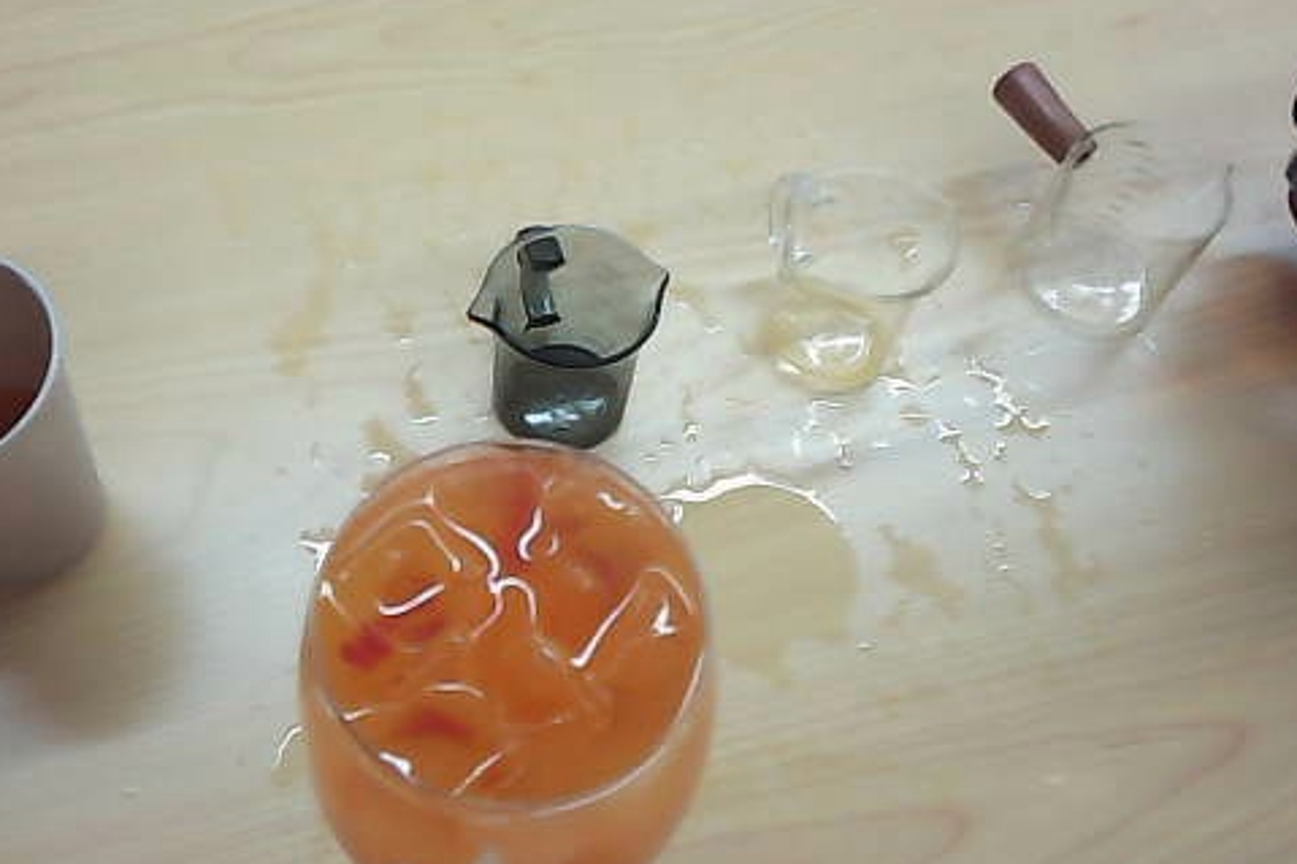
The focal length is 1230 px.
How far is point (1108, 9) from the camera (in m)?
0.579
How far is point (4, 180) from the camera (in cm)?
49.5
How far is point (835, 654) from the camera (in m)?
0.409
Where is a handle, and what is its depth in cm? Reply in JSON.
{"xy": [1024, 90], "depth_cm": 48.7}
